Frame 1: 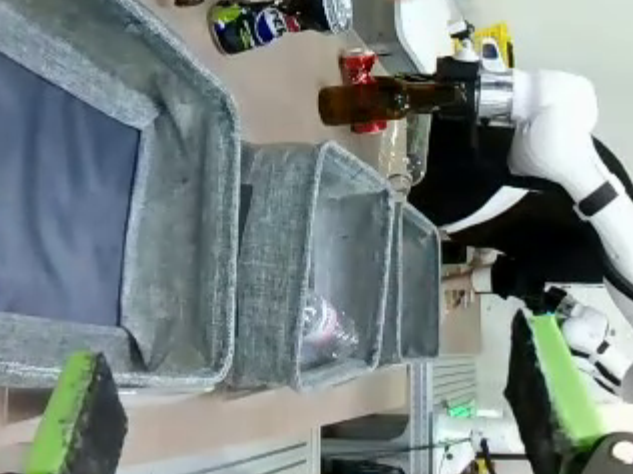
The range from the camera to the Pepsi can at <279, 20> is 654 mm.
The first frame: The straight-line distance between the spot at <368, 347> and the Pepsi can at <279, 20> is 399 mm.
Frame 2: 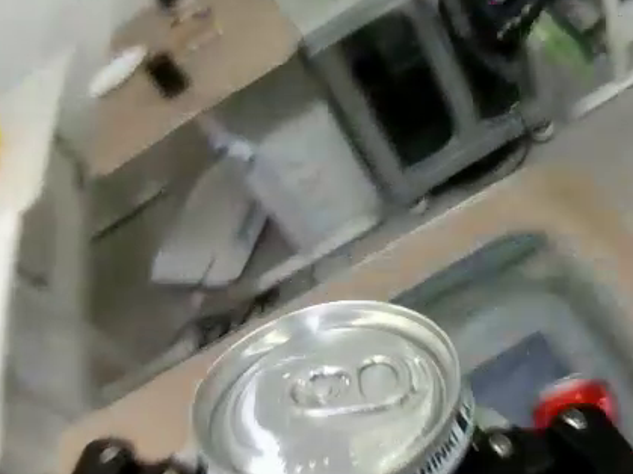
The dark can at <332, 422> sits 107 mm from the camera.
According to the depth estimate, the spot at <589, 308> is 320 mm from the camera.
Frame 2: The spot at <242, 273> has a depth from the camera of 1760 mm.
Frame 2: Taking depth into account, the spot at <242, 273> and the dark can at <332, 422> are 1673 mm apart.
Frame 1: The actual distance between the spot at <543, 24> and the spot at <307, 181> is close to 2520 mm.
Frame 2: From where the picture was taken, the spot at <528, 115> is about 1572 mm away.
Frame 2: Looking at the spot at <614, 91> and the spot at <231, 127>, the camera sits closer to the spot at <231, 127>.
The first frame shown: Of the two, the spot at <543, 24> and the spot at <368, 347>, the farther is the spot at <543, 24>.
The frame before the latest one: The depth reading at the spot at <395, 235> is 931 mm.
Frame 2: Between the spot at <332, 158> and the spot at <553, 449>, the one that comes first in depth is the spot at <553, 449>.
